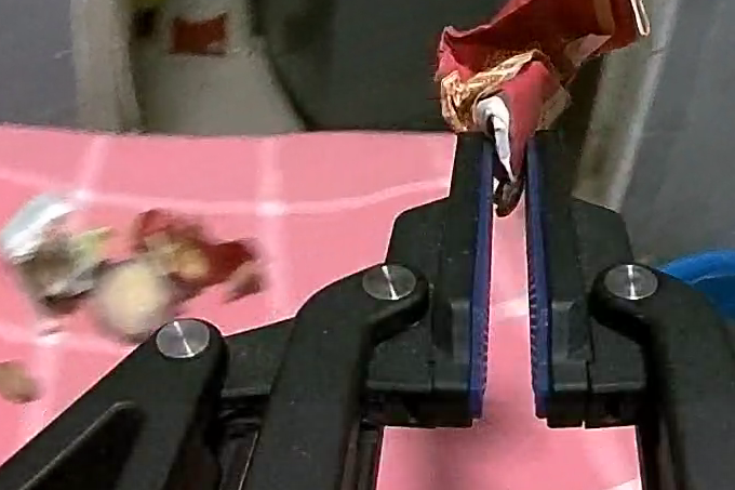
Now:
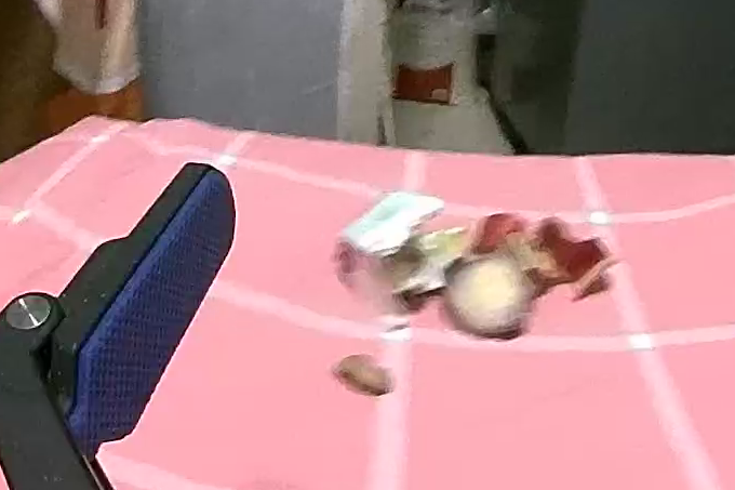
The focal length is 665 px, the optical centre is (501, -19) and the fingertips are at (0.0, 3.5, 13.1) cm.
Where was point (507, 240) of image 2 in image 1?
[152, 241]
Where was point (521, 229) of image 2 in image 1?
[169, 228]
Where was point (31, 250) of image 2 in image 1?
out of view
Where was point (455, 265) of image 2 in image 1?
[101, 267]
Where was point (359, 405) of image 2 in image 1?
[8, 412]
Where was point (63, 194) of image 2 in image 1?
out of view
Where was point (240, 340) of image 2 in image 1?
out of view
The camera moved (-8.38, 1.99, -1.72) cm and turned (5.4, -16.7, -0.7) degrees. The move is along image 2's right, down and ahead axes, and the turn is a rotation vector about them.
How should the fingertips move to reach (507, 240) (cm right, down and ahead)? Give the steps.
Match in image 1: (152, 241)
Lens distortion: too large to triangulate
Estimated depth ≈ 30.0 cm
Right of the camera ≈ 0.3 cm
Down from the camera ≈ 12.4 cm
Offset = (right, down, depth) - fingertips = (0.3, 12.4, 30.0) - (0.0, 3.5, 13.1) = (0.3, 8.9, 16.9) cm
Between the fingers? no
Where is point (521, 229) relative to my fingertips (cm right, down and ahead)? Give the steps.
Match in image 1: (169, 228)
Lens distortion: too large to triangulate
Estimated depth ≈ 30.9 cm
Right of the camera ≈ 1.0 cm
Down from the camera ≈ 12.2 cm
Offset = (right, down, depth) - fingertips = (1.0, 12.2, 30.9) - (0.0, 3.5, 13.1) = (1.0, 8.7, 17.8) cm
Between the fingers? no
